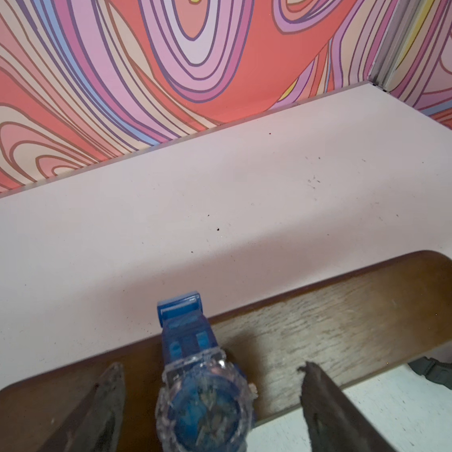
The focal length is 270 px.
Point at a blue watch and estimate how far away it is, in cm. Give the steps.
Pixel: (205, 416)
Edge pixels: (162, 380), (247, 381)
Size in pixels = √((247 − 162)² + (381 − 380)²) = 85 px
Real size ≈ 3.3 cm
Depth = focal length × real size ÷ size in pixels = 270 × 3.3 ÷ 85 = 10.5 cm
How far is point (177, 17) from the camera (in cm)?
40.1
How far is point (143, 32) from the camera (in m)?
0.392
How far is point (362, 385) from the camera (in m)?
0.251
